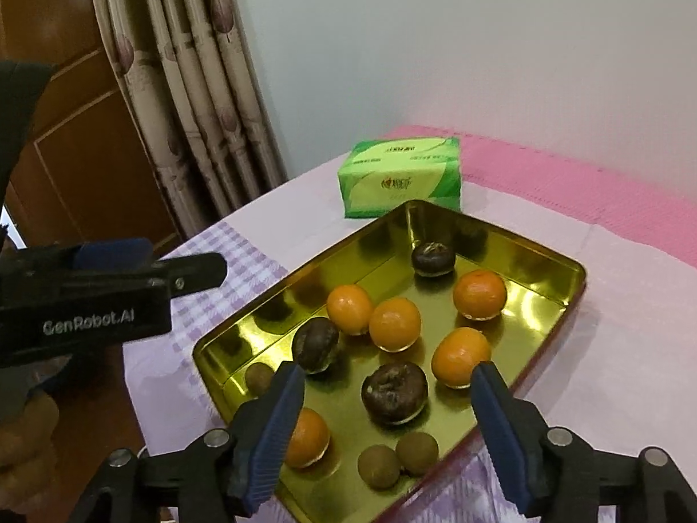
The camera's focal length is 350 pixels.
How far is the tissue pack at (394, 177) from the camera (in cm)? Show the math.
Actual size: about 13.2 cm
Opposite edges: (338, 181), (461, 174)
Apparent size = sqrt((461 - 338)^2 + (181 - 174)^2) = 123 px
Depth = focal length * actual size / apparent size = 350 * 13.2 / 123 = 37.6 cm
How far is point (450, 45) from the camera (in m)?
0.472
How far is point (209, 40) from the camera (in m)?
0.813
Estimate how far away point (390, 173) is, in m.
0.356
